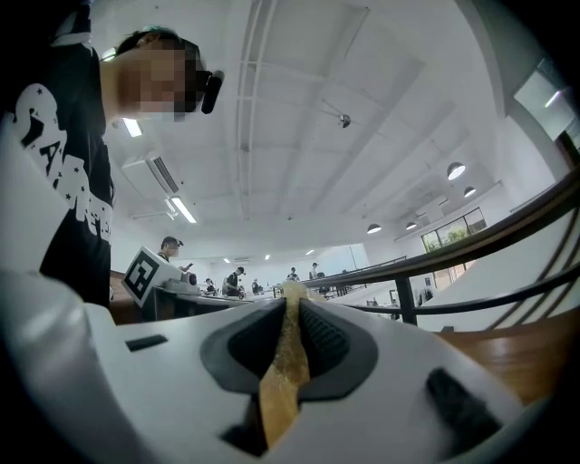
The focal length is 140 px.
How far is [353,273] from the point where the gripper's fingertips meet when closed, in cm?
83.2

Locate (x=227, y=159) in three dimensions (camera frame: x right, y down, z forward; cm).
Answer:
(-129.6, -146.4, 239.6)

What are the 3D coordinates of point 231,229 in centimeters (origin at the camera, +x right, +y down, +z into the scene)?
(-200.5, -7.9, 433.0)

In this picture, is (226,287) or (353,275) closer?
(353,275)

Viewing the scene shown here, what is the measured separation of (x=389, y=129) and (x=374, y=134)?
374mm

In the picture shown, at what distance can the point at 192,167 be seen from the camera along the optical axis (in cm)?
229.1

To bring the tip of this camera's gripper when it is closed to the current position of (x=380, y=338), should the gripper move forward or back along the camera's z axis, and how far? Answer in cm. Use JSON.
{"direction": "back", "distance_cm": 6.0}

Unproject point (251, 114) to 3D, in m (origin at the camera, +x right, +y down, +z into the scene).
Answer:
(-0.606, -1.769, 1.637)

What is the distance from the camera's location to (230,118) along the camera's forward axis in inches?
63.67

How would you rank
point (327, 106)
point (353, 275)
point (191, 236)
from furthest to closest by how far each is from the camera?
point (191, 236), point (327, 106), point (353, 275)

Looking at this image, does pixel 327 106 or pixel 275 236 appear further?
pixel 275 236

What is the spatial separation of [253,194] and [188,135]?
213.9 cm

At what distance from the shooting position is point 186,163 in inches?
84.58

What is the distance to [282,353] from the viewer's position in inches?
3.53

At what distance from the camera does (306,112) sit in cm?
190.4

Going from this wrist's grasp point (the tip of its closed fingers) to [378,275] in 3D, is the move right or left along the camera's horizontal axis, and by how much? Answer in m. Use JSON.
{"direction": "right", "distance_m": 0.448}

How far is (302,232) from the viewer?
15.448ft

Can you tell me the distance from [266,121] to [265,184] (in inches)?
63.43

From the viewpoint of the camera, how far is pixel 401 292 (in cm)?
50.0

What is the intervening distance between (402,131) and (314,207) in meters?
3.38

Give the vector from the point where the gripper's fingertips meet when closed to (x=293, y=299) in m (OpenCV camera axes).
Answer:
(0.008, 0.004, 0.002)

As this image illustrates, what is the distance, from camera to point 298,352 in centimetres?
9.2

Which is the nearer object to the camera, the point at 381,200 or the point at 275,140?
the point at 275,140

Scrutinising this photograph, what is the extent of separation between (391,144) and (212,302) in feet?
13.56

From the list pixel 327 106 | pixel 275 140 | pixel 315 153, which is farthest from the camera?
pixel 315 153

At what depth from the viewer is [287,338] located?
96mm

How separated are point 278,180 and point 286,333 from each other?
360.1 centimetres
